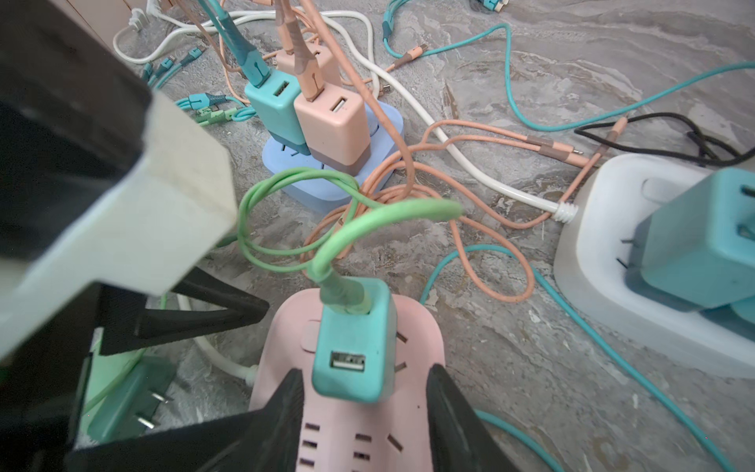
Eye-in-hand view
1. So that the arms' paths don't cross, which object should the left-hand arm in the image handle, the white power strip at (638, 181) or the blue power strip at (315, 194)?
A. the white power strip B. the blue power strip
B. the blue power strip
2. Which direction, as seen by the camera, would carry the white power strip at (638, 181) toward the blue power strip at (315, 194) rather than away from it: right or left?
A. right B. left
B. left
